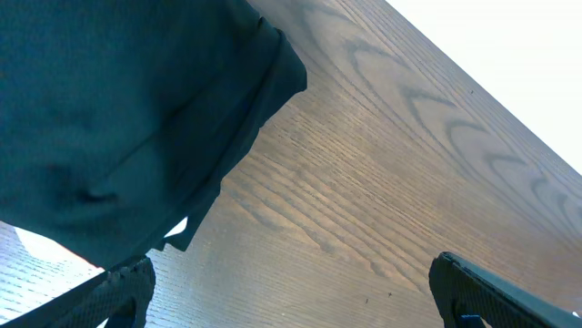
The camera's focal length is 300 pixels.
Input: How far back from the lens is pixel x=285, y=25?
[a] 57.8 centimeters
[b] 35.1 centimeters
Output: [b] 35.1 centimeters
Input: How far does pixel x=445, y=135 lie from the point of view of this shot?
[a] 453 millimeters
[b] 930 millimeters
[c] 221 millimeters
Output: [a] 453 millimeters
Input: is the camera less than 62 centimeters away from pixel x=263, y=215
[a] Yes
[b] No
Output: [a] Yes
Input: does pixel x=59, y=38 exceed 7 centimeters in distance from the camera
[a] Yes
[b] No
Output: [a] Yes
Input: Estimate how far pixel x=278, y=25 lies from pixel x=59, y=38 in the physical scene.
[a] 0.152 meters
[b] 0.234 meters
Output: [b] 0.234 meters
